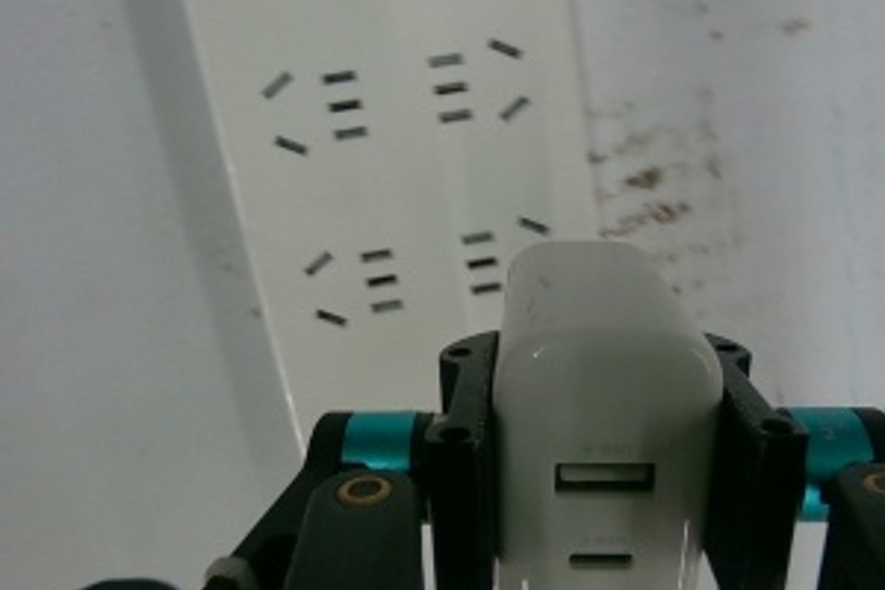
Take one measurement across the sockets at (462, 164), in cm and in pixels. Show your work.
Real size ≈ 8.6 cm
Opposite edges: (241, 220), (584, 134)
Size in the image = √((584 − 241)² + (220 − 134)²) = 354 px
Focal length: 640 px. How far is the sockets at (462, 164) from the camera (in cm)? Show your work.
Depth = focal length × real size / size in the image = 640 × 8.6 / 354 = 15.5 cm
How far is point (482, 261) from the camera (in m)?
0.161
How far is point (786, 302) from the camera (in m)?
0.201
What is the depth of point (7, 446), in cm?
18.9
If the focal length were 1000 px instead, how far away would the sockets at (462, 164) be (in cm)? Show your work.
Depth = focal length × real size / size in the image = 1000 × 8.6 / 354 = 24.3 cm
